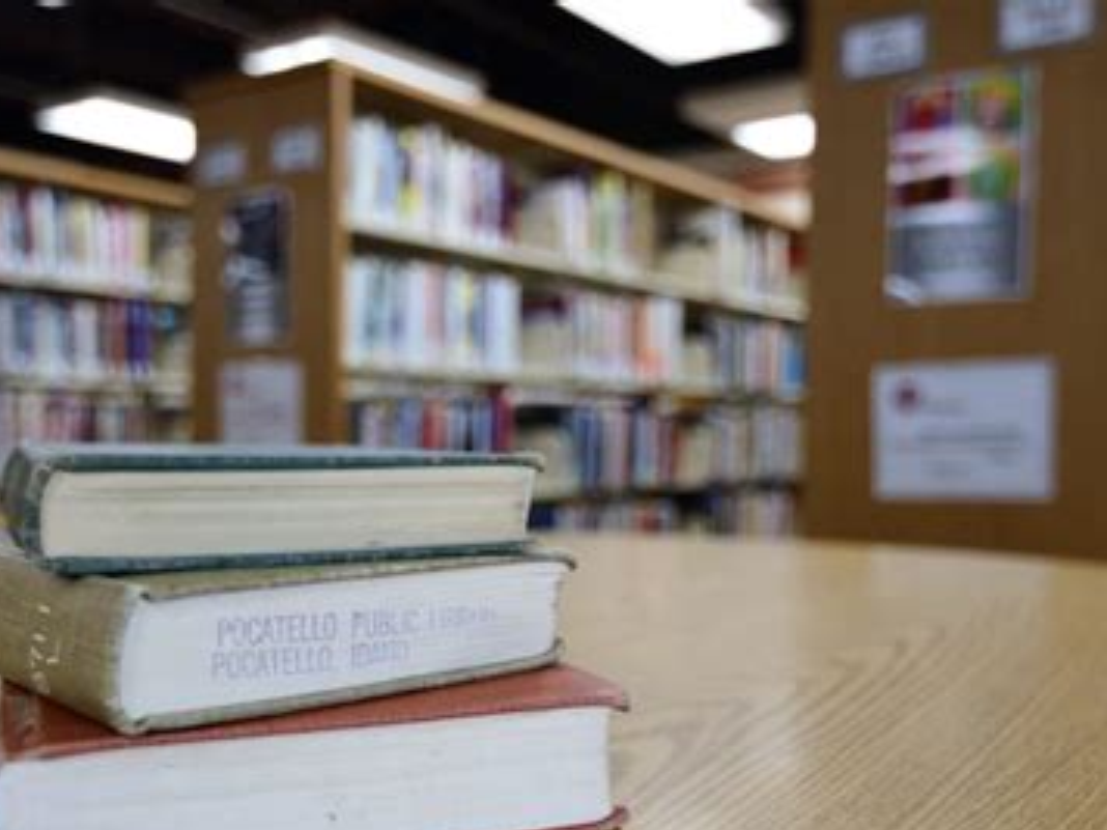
(1) How much distance separates the camera from the green book cover located at (104, 617)? [centimetres] Use a full sentence.
Solution: The green book cover located at (104, 617) is at a depth of 36 cm.
(2) what depth is the surface at (567, 791) at
[centimetres] Use a full sentence.
Solution: Seen from the camera, the surface at (567, 791) lies at a depth of 40 cm.
(3) Depth to the surface at (374, 654), please. [centimetres] Use a full sentence.
Solution: The surface at (374, 654) has a depth from the camera of 40 cm.
(4) How far does the camera sit from the stack of books? [centimetres] Use a full sentence.
Solution: The distance from the camera to the stack of books is 38 cm.
(5) Tell me the distance from the viewpoint to the red book cover located at (477, 697). [centimetres] Use a full sentence.
Solution: The red book cover located at (477, 697) lies at roughly 40 cm from the camera.
